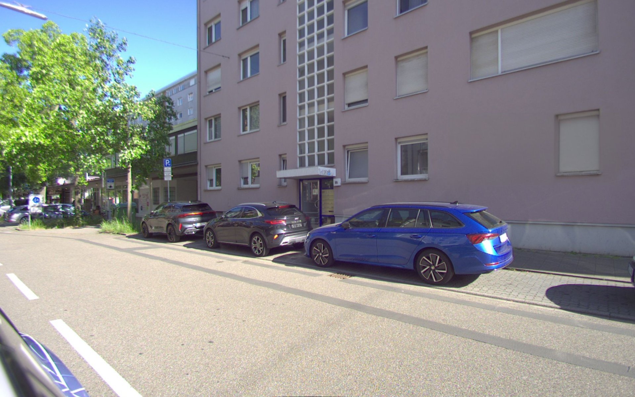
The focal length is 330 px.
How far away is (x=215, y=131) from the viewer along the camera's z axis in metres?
19.2

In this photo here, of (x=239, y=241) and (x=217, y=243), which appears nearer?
(x=239, y=241)

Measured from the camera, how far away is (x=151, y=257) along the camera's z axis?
9.43m

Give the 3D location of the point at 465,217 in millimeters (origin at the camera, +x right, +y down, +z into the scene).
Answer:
(2708, 354, 5851)

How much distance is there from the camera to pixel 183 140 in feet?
84.3

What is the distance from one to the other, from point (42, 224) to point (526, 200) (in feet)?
86.1

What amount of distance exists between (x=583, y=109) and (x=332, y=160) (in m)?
8.00

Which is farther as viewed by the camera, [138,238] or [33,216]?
[33,216]

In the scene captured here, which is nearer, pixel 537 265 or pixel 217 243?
pixel 537 265

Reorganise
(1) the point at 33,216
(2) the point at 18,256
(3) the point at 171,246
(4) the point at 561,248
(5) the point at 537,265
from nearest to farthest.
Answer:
(5) the point at 537,265 → (4) the point at 561,248 → (2) the point at 18,256 → (3) the point at 171,246 → (1) the point at 33,216

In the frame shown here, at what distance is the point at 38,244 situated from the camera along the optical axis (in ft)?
43.4

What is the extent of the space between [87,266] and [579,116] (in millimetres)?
12724

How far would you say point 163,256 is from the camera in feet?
32.1

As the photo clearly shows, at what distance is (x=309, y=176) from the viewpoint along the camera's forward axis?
1292cm

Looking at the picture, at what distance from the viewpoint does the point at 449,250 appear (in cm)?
583

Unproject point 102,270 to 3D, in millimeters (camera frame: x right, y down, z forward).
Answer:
(-4882, 1660, 7678)

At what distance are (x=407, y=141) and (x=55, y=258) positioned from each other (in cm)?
1123

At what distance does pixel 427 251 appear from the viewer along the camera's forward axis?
19.8 ft

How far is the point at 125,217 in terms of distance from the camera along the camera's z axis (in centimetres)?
1952

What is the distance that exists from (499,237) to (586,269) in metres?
2.50

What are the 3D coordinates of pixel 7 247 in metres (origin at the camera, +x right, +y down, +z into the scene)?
(-11.31, 1.80, 12.22)

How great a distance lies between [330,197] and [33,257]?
9.87 meters

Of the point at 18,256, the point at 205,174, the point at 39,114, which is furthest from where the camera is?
the point at 39,114
